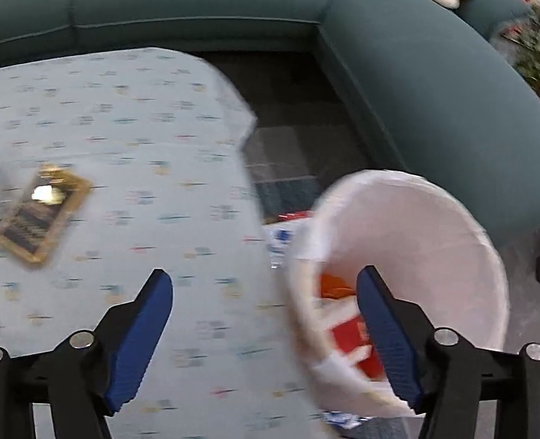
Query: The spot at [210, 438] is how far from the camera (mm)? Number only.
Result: 209
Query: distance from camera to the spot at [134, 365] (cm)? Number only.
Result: 8.0
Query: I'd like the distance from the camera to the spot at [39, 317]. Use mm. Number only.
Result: 217
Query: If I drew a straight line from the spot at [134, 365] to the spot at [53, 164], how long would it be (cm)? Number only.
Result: 29.1
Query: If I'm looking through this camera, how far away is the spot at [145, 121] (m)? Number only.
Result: 0.341
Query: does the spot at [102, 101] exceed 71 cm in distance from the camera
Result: no
